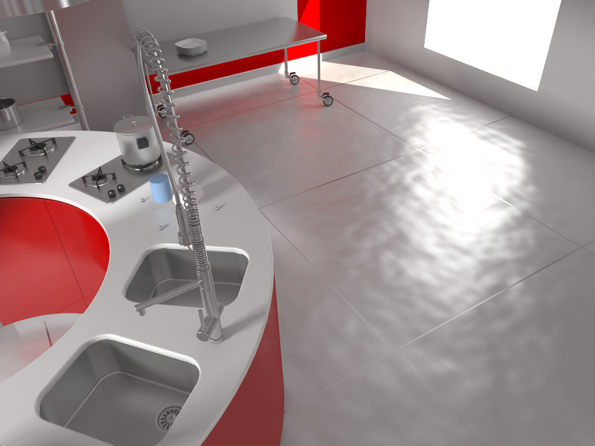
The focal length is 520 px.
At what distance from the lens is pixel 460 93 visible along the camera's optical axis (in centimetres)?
513

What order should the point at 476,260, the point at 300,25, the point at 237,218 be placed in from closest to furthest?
the point at 237,218, the point at 476,260, the point at 300,25

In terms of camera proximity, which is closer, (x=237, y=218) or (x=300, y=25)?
(x=237, y=218)

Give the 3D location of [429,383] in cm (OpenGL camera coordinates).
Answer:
(64, -77, -248)

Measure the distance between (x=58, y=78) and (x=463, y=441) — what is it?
406cm

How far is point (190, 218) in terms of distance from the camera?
4.36 ft

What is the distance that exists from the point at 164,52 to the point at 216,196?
2.60 m

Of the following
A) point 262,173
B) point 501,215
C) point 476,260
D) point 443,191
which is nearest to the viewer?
point 476,260

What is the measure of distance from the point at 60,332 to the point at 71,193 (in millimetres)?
934

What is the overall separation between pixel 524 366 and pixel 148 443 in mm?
1853

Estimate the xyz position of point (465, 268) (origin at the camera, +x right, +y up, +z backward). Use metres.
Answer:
(1.01, -0.27, -3.11)

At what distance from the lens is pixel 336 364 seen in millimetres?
2583

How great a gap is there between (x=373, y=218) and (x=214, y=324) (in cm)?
218

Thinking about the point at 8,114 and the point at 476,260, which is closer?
the point at 476,260

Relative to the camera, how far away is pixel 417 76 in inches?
216

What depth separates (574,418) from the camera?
7.57ft

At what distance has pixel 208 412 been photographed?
1.41 metres

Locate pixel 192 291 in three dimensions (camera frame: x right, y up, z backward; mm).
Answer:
(-416, -273, -2042)

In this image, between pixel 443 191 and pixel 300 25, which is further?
pixel 300 25

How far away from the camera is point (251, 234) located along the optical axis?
6.64ft

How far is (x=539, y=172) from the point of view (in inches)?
155

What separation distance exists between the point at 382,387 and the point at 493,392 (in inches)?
20.4

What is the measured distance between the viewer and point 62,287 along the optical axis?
268 cm
